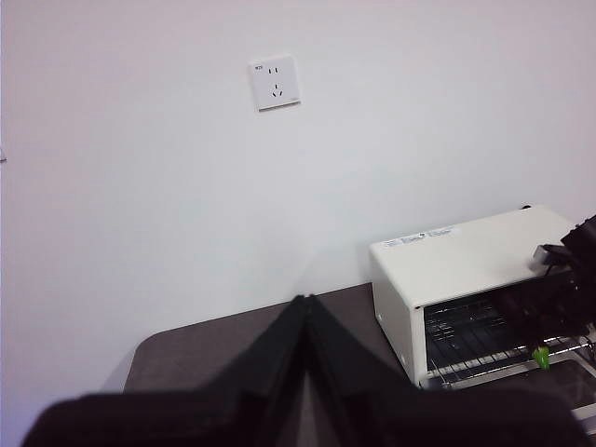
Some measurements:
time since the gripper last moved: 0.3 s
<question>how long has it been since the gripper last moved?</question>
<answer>it's been 0.3 s since the gripper last moved.</answer>
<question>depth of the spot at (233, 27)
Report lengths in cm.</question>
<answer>78.0 cm</answer>
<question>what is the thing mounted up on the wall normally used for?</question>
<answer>plugging in electrical devices</answer>
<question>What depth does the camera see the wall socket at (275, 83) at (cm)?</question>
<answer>83.1 cm</answer>
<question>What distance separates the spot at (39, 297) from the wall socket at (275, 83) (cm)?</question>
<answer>68.0 cm</answer>
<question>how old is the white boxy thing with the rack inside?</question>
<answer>i can't tell its age from the photo.</answer>
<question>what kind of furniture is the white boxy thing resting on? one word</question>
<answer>table</answer>
